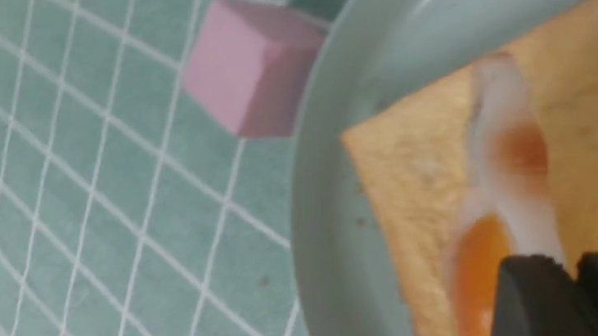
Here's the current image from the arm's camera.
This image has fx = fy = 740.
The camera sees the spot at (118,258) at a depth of 35.7 centimetres.
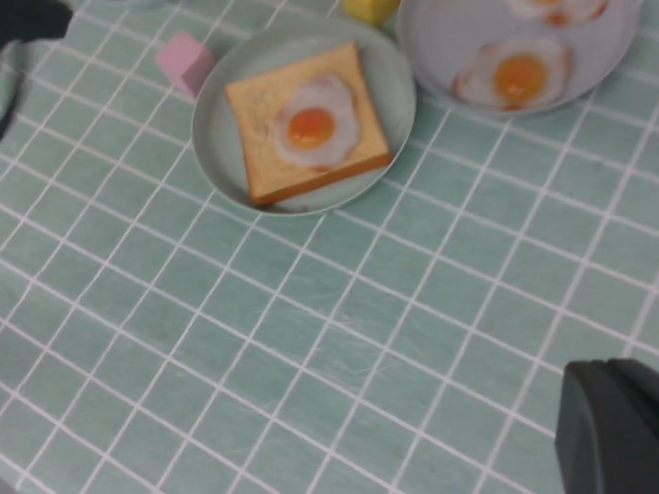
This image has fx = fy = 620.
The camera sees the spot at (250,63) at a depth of 55.4 centimetres.
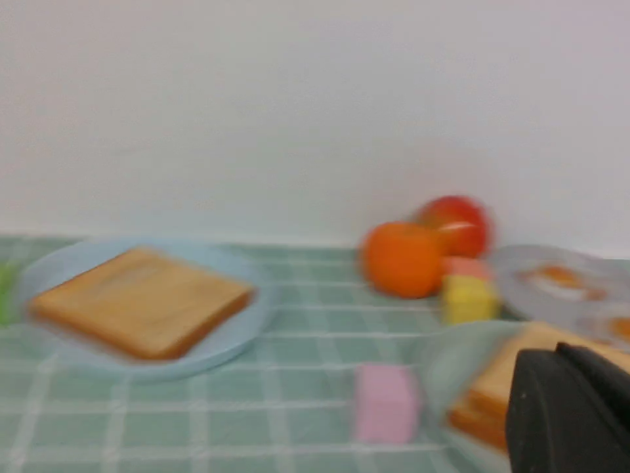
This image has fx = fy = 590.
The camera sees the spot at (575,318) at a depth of 53.7 centimetres.
